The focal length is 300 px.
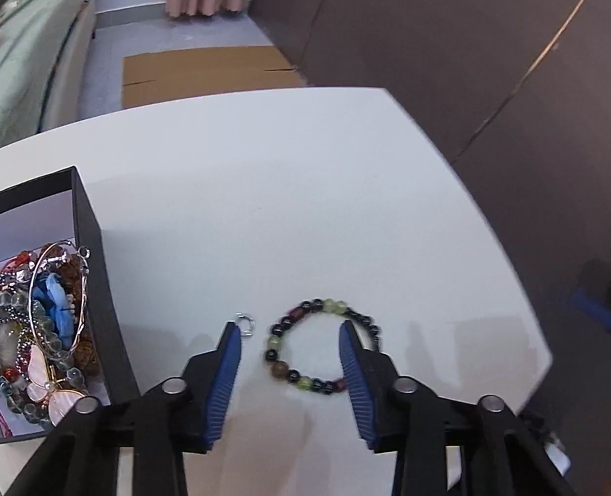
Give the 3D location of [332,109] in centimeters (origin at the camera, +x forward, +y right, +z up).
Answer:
(27.8, 2.8, 13.7)

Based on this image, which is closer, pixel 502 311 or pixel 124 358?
pixel 124 358

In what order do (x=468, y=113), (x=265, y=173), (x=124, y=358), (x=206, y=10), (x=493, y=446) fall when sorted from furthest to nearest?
(x=206, y=10) → (x=468, y=113) → (x=265, y=173) → (x=124, y=358) → (x=493, y=446)

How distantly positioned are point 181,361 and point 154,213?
0.307ft

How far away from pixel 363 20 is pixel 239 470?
1.020 meters

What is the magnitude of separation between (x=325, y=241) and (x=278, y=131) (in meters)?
0.107

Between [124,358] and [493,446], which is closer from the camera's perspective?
[493,446]

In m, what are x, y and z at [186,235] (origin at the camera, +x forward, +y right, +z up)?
(0.175, -0.072, 0.008)

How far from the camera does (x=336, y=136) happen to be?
0.849 ft

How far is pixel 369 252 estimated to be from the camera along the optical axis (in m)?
0.210

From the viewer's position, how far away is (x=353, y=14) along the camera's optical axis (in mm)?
731

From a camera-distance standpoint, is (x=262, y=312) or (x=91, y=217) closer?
(x=91, y=217)

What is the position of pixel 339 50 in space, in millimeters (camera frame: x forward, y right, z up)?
(849, 121, 658)

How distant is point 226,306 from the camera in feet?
0.537

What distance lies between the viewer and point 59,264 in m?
0.116

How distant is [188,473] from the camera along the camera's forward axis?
11.3cm

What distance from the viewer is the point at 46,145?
16.7cm

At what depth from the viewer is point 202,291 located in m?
0.163

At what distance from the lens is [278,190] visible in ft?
0.694

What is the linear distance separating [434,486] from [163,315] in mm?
150

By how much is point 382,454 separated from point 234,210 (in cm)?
18.2

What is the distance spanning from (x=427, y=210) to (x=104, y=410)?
0.260m

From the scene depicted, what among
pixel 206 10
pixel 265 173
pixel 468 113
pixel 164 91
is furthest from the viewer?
pixel 206 10
